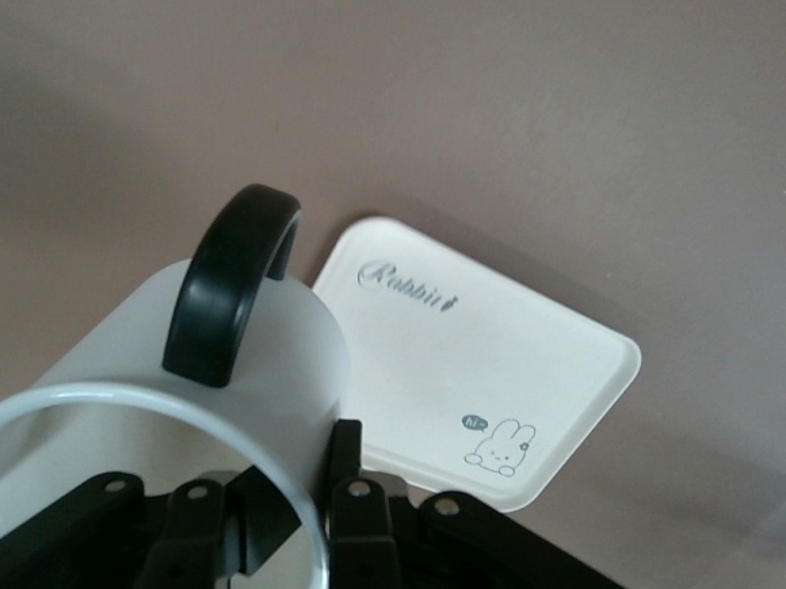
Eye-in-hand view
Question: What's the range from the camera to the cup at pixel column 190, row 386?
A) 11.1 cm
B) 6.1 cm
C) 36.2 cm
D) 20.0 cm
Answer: A)

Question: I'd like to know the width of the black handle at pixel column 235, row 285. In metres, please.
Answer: 0.016 m

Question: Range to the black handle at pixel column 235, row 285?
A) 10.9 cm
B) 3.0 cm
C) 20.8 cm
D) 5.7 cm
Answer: A)

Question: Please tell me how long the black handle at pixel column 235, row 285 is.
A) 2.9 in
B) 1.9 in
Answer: B)

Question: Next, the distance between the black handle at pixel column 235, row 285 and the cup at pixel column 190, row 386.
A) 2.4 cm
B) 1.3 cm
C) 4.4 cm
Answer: A)

